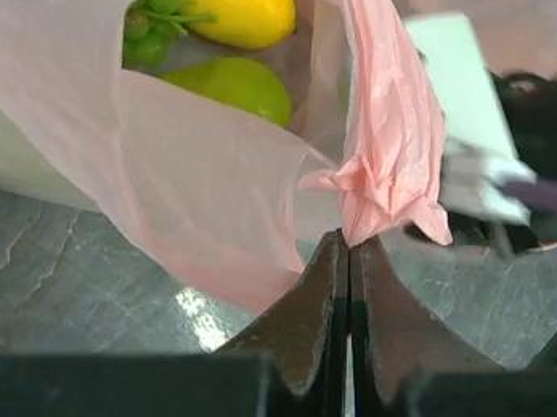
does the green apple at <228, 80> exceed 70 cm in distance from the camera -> No.
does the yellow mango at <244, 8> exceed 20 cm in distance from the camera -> Yes.
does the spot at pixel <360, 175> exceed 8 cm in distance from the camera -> Yes.
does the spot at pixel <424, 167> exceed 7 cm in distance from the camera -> Yes.
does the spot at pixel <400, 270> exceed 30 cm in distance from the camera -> Yes.
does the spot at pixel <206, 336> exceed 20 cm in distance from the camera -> Yes.
